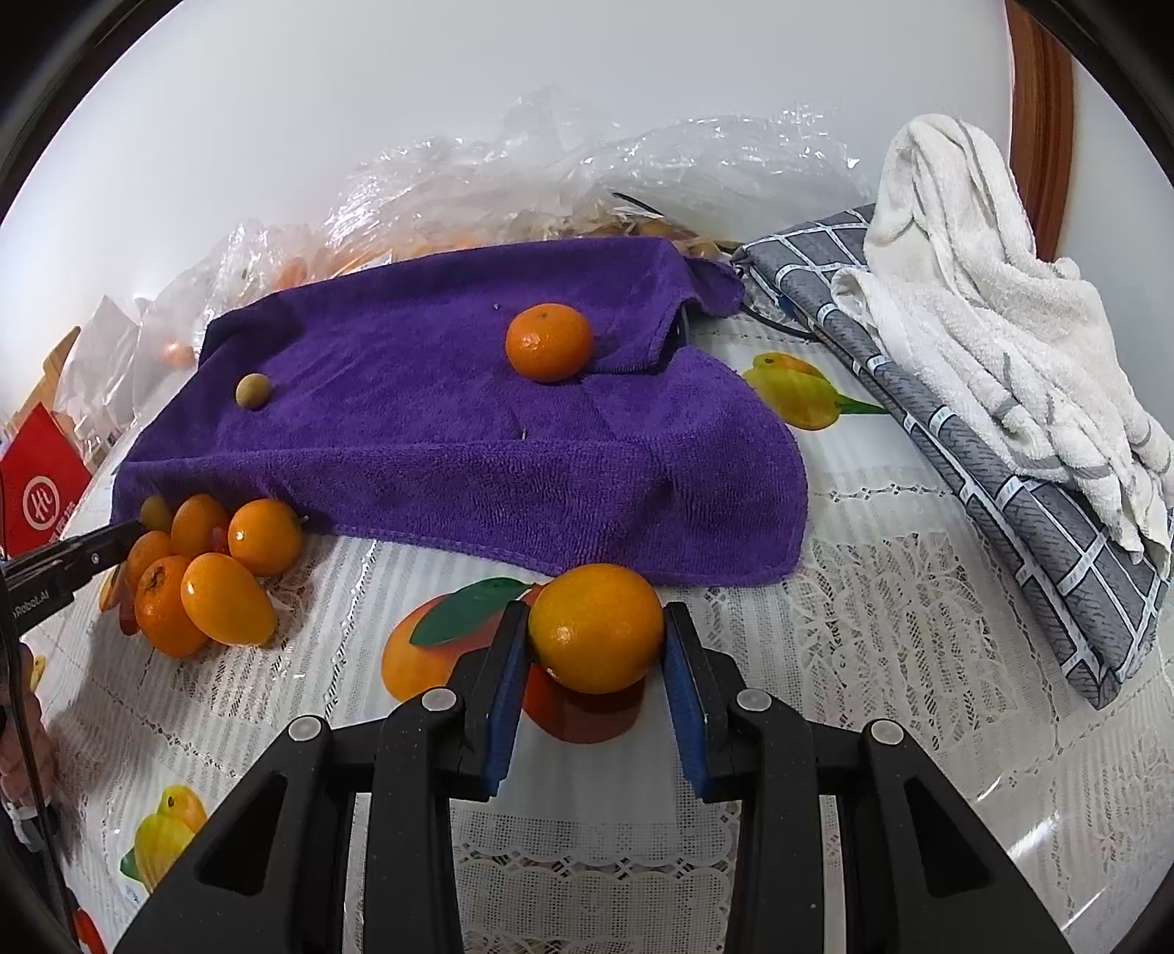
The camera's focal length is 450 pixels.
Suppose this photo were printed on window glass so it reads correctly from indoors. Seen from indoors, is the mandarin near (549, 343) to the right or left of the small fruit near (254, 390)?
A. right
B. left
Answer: A.
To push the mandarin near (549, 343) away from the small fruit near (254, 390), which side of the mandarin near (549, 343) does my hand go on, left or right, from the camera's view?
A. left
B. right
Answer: A.
